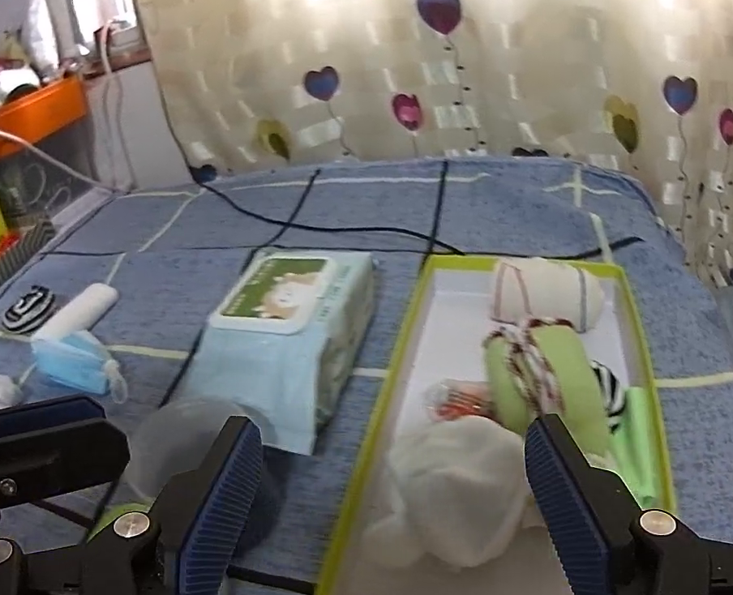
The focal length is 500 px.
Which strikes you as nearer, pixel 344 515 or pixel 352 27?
pixel 344 515

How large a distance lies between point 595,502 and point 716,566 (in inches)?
1.04

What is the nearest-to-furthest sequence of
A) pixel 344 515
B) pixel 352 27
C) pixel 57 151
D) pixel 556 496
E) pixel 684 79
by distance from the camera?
1. pixel 556 496
2. pixel 344 515
3. pixel 684 79
4. pixel 352 27
5. pixel 57 151

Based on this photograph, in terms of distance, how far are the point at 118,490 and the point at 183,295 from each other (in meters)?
0.21

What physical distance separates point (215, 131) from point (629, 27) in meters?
0.56

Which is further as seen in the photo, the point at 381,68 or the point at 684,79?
the point at 381,68

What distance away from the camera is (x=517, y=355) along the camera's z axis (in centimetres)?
25.1

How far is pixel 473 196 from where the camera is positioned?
535 mm

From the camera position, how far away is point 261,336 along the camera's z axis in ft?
0.92

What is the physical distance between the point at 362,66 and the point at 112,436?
0.56m

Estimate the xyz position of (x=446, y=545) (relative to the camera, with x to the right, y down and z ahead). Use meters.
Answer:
(0.032, 0.104, 0.189)

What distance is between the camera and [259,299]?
0.30 metres

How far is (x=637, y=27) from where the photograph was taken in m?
0.45

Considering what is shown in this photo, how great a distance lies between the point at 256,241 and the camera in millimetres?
518

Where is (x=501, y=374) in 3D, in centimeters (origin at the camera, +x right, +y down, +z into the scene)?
(7.1, 4.1, 25.4)

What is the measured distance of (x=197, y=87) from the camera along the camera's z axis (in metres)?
0.60

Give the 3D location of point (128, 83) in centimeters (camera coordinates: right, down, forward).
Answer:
(-40.1, -35.4, 71.1)

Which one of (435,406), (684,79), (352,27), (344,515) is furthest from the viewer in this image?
(352,27)

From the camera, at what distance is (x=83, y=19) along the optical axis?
0.68 m

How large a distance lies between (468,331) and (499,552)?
190 mm

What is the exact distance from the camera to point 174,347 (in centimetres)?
38.6

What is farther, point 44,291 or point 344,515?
point 44,291

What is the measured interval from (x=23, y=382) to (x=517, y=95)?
613 mm
